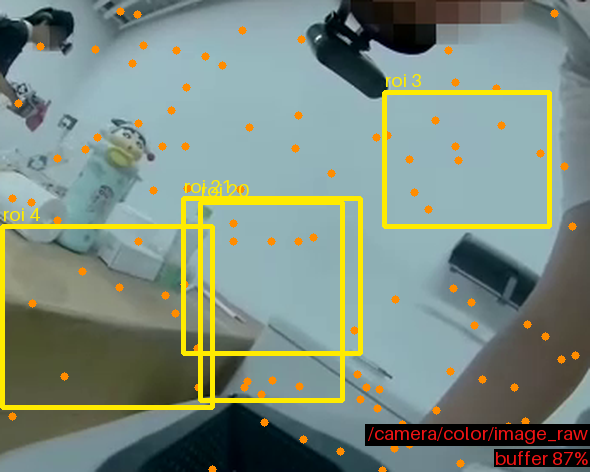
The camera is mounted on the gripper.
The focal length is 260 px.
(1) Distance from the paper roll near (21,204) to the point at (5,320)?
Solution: 0.200 metres
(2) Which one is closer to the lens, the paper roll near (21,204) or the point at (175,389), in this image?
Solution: the paper roll near (21,204)
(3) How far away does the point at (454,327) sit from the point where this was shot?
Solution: 0.588 metres
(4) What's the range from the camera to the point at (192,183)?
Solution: 0.985 metres
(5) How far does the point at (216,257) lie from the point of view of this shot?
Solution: 0.818 metres
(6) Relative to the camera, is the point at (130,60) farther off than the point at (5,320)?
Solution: yep
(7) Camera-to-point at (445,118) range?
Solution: 0.816 metres
